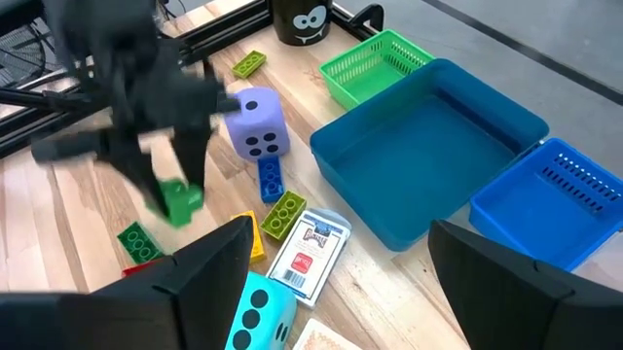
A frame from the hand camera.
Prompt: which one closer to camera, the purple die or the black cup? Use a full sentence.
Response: Looking at the purple die and the black cup, the camera sits closer to the purple die.

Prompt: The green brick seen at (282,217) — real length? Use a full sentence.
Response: End to end, the green brick seen at (282,217) spans about 6.3 cm.

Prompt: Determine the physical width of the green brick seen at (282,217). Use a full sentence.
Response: The green brick seen at (282,217) is approximately 3.6 cm in width.

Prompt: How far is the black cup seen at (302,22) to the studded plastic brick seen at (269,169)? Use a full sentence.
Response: Between the black cup seen at (302,22) and the studded plastic brick seen at (269,169), the distance is 29.9 cm.

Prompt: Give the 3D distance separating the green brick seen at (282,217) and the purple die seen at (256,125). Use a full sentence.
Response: Between the green brick seen at (282,217) and the purple die seen at (256,125), the distance is 12.6 cm.

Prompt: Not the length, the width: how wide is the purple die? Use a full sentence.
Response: The real width of the purple die is roughly 7.6 cm.

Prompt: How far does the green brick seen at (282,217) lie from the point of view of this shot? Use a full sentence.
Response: The camera is separated from the green brick seen at (282,217) by 41.8 cm.

